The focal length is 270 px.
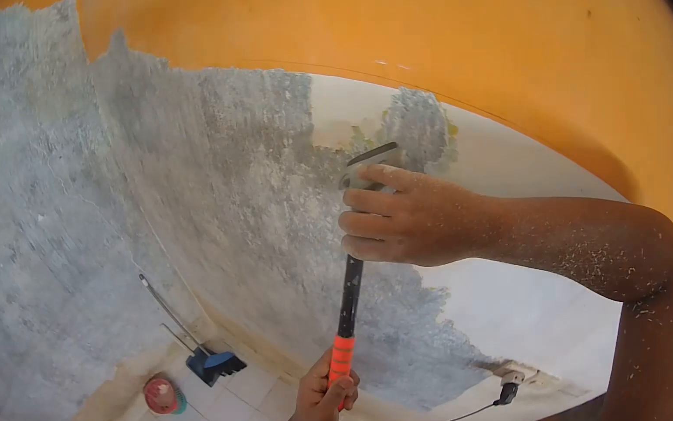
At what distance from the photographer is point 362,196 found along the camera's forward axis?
0.23 m

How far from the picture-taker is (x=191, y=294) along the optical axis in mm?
1468

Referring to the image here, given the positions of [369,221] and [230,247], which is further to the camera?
[230,247]

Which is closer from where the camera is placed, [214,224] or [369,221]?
[369,221]

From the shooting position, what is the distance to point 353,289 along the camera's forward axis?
0.28m

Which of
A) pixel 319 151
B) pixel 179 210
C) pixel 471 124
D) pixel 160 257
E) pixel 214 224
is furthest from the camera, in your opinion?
pixel 160 257

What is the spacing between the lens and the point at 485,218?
199 mm

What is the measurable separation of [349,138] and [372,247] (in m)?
0.15

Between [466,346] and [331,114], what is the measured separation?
0.48 metres

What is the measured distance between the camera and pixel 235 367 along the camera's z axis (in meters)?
1.59

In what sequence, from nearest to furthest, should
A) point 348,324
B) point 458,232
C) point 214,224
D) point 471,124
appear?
1. point 458,232
2. point 471,124
3. point 348,324
4. point 214,224

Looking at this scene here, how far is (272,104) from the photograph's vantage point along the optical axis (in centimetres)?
34.2

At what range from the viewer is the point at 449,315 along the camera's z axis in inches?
16.41

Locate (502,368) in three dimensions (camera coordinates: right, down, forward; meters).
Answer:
(0.357, 0.320, 0.411)

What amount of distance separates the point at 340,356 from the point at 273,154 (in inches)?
11.71

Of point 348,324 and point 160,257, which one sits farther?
point 160,257

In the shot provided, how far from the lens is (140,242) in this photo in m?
1.06

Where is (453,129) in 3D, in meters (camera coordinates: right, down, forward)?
(0.120, -0.084, 0.248)

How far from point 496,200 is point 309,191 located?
0.28m

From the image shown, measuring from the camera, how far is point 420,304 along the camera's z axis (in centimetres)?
43.5

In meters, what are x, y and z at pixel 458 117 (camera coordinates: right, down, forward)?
(0.122, -0.095, 0.237)

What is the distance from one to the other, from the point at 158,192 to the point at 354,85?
819mm

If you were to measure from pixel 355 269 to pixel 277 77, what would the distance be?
0.843ft
